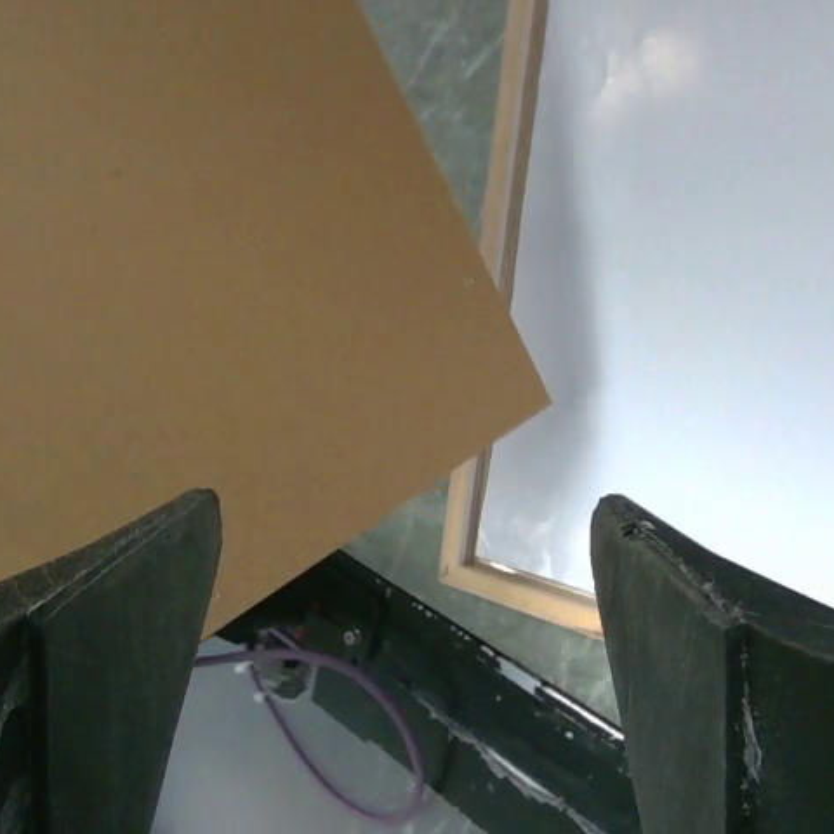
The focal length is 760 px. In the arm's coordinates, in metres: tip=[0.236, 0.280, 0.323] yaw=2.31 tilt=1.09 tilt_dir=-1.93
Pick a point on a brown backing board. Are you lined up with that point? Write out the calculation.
Brown backing board: pixel (96, 278)
Spot straight below the gripper: (824, 469)
Gap right in the picture ~ -0.221 m
Gap up in the picture ~ 0.084 m
Picture right, in the arm's axes = (cos(yaw), sin(yaw)) = (cos(2.31), sin(2.31)) = (-0.674, 0.739)
Picture up, in the arm's axes = (-sin(yaw), cos(yaw)) = (-0.739, -0.674)
Move = gap right * picture right + gap up * picture up = -0.221 * (-0.674, 0.739) + 0.084 * (-0.739, -0.674) = (0.087, -0.220) m
Target = tip + move = (0.236, 0.280) + (0.087, -0.220) = (0.323, 0.060) m
Length of the move = sqrt(0.087**2 + (-0.220)**2) = 0.237 m
Lined up (within 0.02 m)? 0.237 >= 0.02, so no
